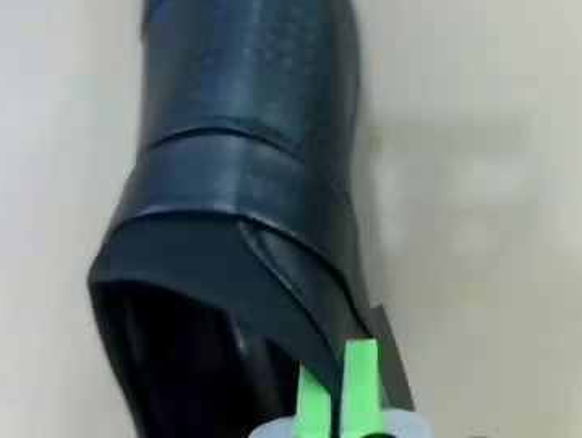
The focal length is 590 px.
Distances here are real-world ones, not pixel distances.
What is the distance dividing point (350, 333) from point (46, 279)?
192 millimetres

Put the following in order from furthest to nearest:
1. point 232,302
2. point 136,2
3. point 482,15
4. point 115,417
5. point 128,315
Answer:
point 115,417
point 136,2
point 482,15
point 128,315
point 232,302

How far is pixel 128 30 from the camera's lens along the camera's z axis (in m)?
0.259

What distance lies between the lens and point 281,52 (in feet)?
0.531

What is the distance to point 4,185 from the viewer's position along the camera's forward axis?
27.6cm

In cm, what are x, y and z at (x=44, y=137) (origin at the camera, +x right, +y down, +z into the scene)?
(-12.1, -3.9, 27.0)

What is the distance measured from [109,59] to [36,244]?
97 mm

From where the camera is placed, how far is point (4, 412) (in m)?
0.291

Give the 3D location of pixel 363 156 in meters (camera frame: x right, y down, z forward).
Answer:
(0.031, -0.027, 0.251)

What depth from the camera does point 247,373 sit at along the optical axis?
0.165 metres

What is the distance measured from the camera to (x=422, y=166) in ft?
0.812

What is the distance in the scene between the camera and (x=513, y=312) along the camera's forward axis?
248 mm

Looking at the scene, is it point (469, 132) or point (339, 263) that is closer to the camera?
point (339, 263)

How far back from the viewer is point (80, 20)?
0.859 feet

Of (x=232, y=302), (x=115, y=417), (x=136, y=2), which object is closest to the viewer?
(x=232, y=302)

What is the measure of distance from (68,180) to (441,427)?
8.31 inches

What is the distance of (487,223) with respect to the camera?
0.807 feet

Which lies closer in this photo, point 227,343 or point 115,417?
point 227,343

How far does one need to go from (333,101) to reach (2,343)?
8.92 inches

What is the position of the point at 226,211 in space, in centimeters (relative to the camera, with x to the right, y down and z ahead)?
(-1.5, -0.2, 13.6)

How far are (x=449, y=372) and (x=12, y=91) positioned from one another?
25.1 centimetres

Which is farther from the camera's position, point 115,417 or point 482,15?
point 115,417

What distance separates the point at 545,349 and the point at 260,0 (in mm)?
192
